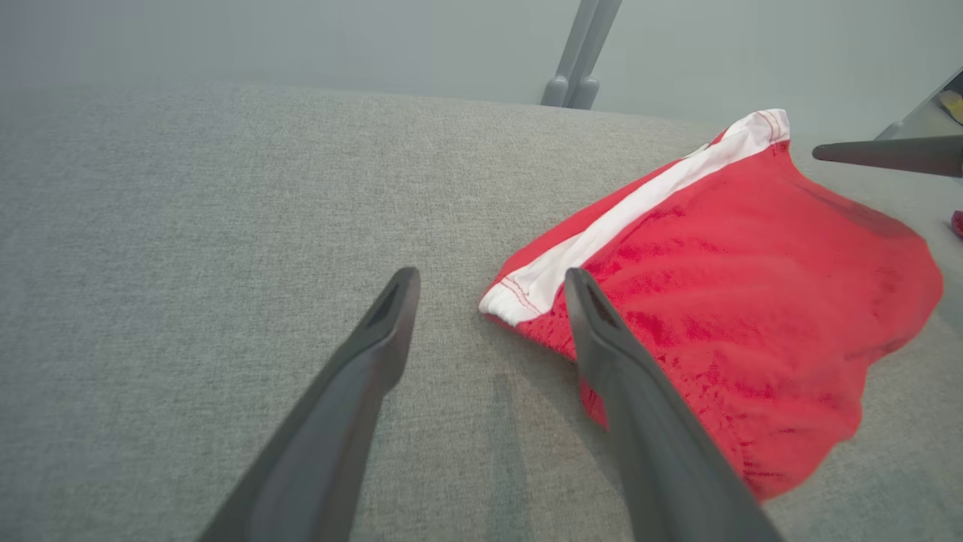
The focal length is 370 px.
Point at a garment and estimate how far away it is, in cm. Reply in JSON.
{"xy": [770, 284], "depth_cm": 19.2}
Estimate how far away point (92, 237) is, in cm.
15.3
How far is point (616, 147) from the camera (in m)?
0.27
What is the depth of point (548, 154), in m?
0.25
